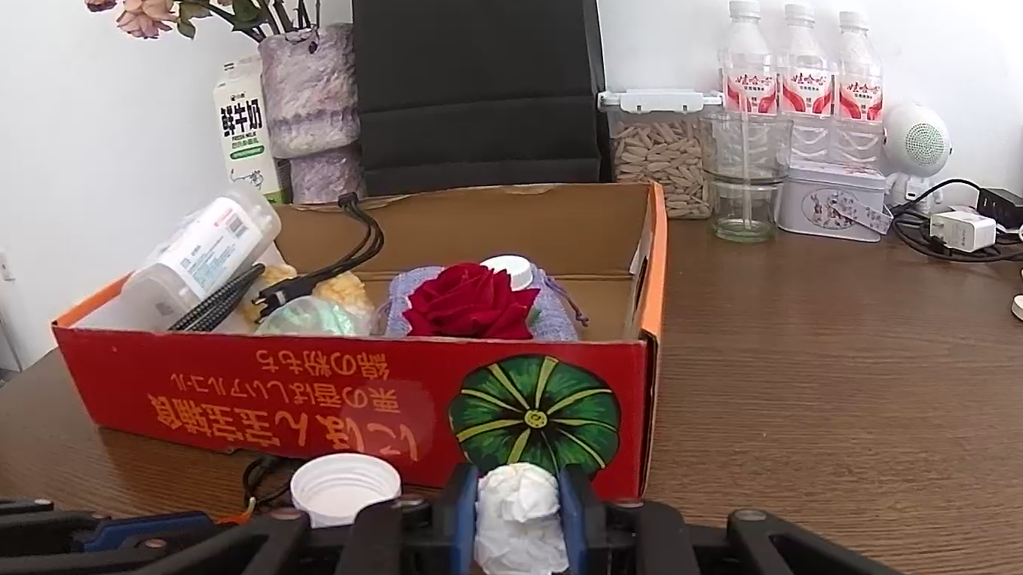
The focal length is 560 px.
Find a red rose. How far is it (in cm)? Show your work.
Pixel: (469, 301)
Opposite edges: (409, 298), (533, 303)
Size in pixels = sqrt((533 - 409)^2 + (303 - 298)^2) = 124 px
Physical size: about 5.2 cm
Distance from the camera = focal length * physical size / size in pixels = 560 * 5.2 / 124 = 23.5 cm
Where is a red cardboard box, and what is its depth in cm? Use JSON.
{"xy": [423, 403], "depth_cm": 19.3}
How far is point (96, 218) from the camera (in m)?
0.872
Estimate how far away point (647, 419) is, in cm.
18.1
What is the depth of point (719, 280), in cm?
38.2
